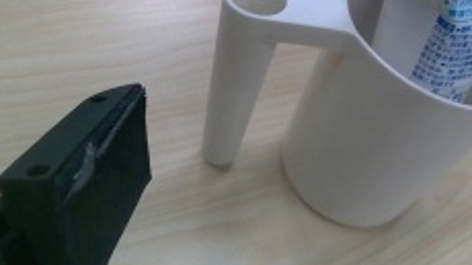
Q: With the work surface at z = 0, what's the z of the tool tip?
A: roughly 103mm
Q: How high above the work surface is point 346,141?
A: roughly 56mm
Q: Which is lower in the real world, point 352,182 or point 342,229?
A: point 342,229
